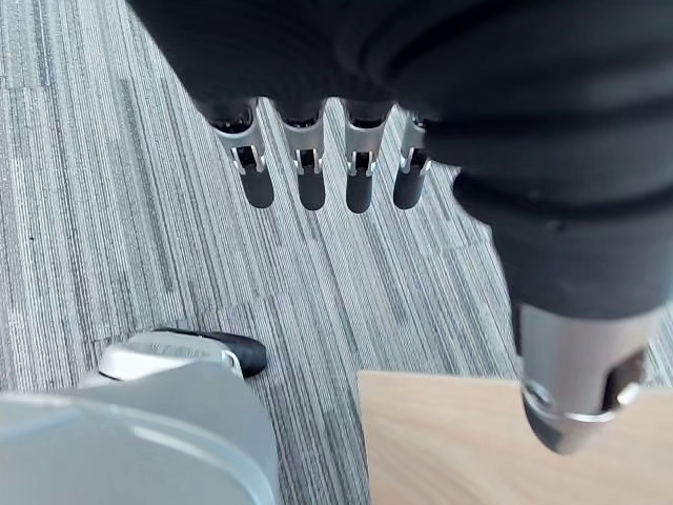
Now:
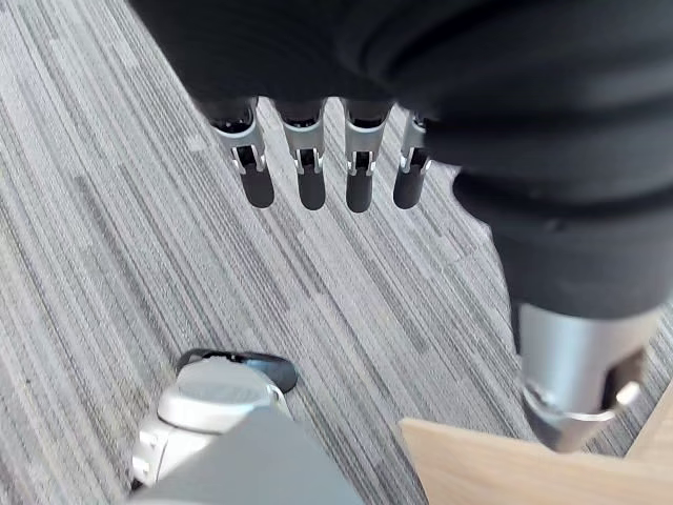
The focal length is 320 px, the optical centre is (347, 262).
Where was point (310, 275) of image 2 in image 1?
[308, 221]
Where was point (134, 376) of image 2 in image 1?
[121, 261]
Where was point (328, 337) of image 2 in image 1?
[311, 281]
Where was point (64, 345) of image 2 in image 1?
[67, 217]
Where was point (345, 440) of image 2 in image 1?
[303, 379]
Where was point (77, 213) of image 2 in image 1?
[110, 109]
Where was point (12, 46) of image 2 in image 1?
out of view
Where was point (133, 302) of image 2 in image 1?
[138, 198]
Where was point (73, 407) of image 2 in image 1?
[59, 271]
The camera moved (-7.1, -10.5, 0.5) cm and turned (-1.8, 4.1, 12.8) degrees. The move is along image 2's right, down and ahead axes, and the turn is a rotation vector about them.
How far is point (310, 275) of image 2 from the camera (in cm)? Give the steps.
In image 1: (308, 221)
Lens distortion: small
Corrected for the turn = (308, 221) rotated by (1.8, -4.1, -12.8) degrees = (275, 223)
Parallax in y = 223 − 275 = -52 px
Pixels from centre = 223 − 262 = -39 px
Depth = (focal length × move down − pixels from centre × move ahead) ÷ parallax = (320 × (-10.5) − (-39) × 0.5) ÷ (-52) = (-3360 − (-19.5)) ÷ (-52) = -3340.5 ÷ (-52) = 64.2 cm
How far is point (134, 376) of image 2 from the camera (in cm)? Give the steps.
In image 1: (121, 261)
Lens distortion: small
Corrected for the turn = (121, 261) rotated by (1.8, -4.1, -12.8) degrees = (90, 306)
Parallax in y = 306 − 376 = -70 px
Pixels from centre = 306 − 262 = 44 px
Depth = (focal length × move down − pixels from centre × move ahead) ÷ parallax = (320 × (-10.5) − 44 × 0.5) ÷ (-70) = (-3360 − 22) ÷ (-70) = -3382 ÷ (-70) = 48.3 cm
